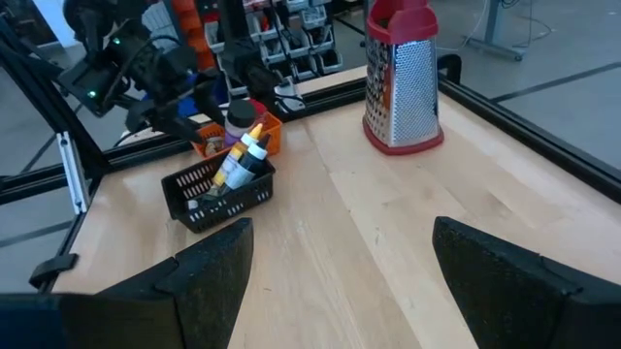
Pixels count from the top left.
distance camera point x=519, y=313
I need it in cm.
about 7 cm
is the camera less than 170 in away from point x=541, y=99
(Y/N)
Y
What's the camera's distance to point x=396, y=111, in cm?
about 49 cm
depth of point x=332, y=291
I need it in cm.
about 36 cm
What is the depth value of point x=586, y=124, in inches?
about 71 in
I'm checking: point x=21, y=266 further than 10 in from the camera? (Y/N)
Y
